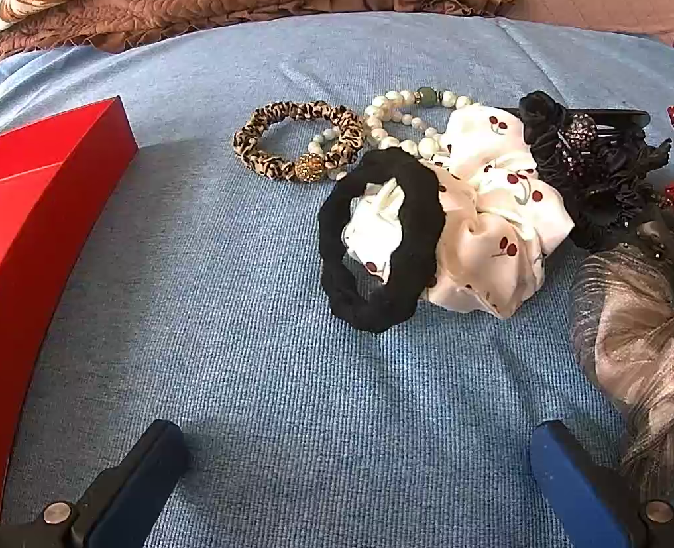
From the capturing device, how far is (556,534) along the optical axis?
79 millimetres

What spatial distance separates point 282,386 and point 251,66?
23.8 centimetres

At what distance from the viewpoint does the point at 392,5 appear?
0.359 m

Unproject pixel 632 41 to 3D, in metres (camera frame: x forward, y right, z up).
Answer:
(0.316, 0.329, 0.277)

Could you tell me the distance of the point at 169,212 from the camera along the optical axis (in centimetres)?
16.7

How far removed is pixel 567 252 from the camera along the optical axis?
139 millimetres

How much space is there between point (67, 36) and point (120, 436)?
0.507 metres

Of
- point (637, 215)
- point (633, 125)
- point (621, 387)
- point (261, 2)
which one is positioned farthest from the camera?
point (261, 2)

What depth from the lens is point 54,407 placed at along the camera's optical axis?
0.111 metres

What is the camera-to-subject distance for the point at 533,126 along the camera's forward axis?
4.52 inches

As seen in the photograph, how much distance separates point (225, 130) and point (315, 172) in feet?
0.236

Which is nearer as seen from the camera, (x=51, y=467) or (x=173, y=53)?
(x=51, y=467)

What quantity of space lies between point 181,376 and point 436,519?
0.085 m

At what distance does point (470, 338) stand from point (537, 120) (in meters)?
0.075

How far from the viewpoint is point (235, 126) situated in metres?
0.207

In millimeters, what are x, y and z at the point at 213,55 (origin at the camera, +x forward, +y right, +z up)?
(290, -103, 180)

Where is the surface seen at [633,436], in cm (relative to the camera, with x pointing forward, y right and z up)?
(8.3, 8.1, -4.3)

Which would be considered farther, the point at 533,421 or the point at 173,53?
the point at 173,53

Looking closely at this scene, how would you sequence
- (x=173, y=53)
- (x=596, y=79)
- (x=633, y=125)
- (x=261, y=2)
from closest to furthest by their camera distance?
(x=633, y=125) < (x=596, y=79) < (x=173, y=53) < (x=261, y=2)

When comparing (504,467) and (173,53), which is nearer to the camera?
(504,467)

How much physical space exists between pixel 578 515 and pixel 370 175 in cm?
10.6

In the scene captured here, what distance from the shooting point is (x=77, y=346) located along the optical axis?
127 mm

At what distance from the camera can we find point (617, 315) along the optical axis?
0.092m
